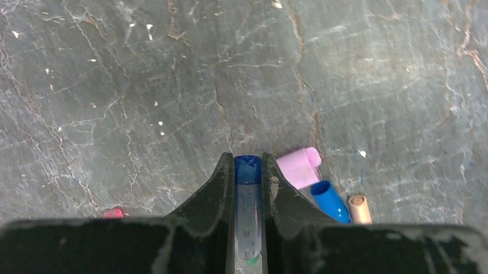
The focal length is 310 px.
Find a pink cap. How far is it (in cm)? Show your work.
Pixel: (298, 164)
Edges: (295, 151), (309, 185)
Size in the image = √((309 - 295)² + (185 - 151)²) = 37 px
Physical size ≈ 2.3 cm
Distance from the camera = focal length · physical size / size in the image = 310 · 2.3 / 37 = 19.3 cm
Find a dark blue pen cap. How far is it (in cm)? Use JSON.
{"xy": [243, 171], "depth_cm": 11.8}
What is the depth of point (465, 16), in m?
0.161
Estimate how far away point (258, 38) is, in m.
0.175
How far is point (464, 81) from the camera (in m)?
0.175
